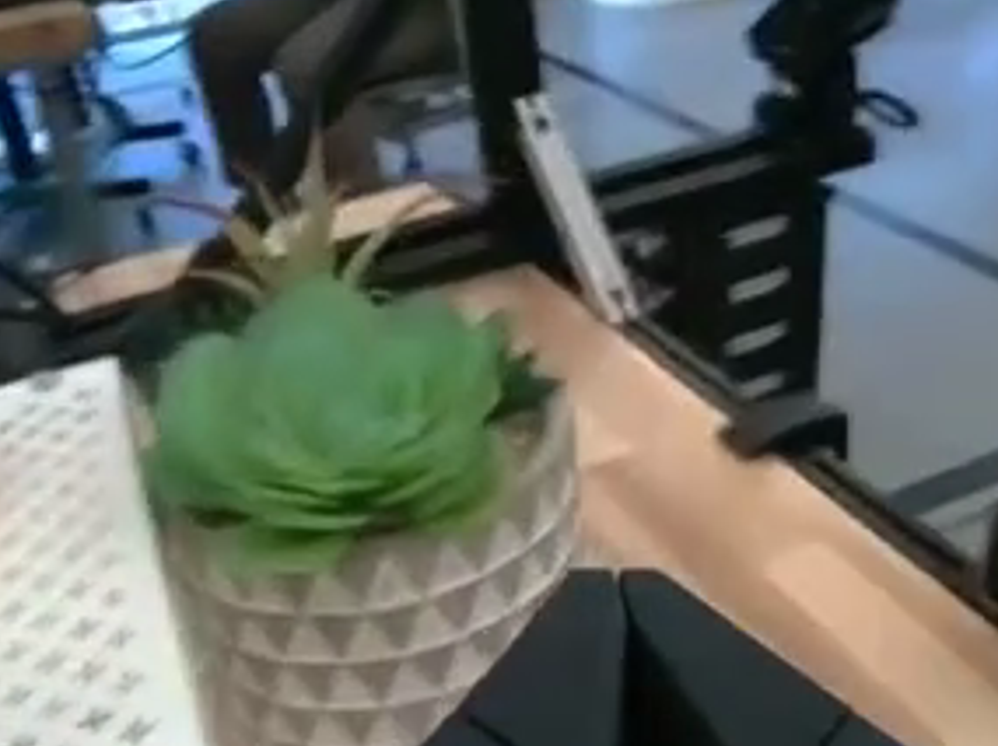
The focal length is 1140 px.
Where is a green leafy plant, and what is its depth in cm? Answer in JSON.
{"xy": [337, 408], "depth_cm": 31.9}
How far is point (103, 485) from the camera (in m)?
0.337
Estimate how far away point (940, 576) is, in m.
0.476
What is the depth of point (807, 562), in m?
0.494
